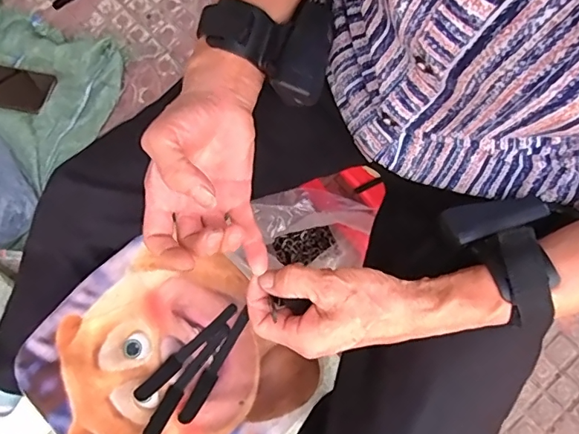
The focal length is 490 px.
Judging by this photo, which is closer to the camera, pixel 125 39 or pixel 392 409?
pixel 392 409

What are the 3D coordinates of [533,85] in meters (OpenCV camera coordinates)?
(0.107, -0.058, 0.214)

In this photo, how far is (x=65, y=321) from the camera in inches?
20.43

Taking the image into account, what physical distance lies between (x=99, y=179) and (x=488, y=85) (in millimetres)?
400

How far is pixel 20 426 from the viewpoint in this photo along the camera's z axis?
0.680m

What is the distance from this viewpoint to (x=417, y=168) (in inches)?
14.76

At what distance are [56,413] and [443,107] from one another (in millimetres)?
487

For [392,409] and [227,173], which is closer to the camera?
[392,409]

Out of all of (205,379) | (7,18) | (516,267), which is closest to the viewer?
(516,267)

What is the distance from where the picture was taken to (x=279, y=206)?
0.461 metres

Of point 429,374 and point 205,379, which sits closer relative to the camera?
point 429,374

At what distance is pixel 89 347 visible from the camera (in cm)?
52.2

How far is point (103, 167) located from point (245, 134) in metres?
0.230

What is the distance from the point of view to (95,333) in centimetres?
52.5

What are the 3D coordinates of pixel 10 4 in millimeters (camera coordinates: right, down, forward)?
(-522, -399, 914)

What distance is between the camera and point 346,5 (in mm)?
367

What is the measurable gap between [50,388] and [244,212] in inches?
12.93

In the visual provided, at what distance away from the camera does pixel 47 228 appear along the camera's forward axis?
53.9cm

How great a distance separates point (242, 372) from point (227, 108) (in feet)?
0.972

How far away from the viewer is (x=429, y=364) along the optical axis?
0.324m

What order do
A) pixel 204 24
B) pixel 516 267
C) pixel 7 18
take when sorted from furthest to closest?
1. pixel 7 18
2. pixel 204 24
3. pixel 516 267

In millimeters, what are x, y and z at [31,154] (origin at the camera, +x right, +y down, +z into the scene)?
(-428, -104, 809)

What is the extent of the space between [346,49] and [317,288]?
18.3cm
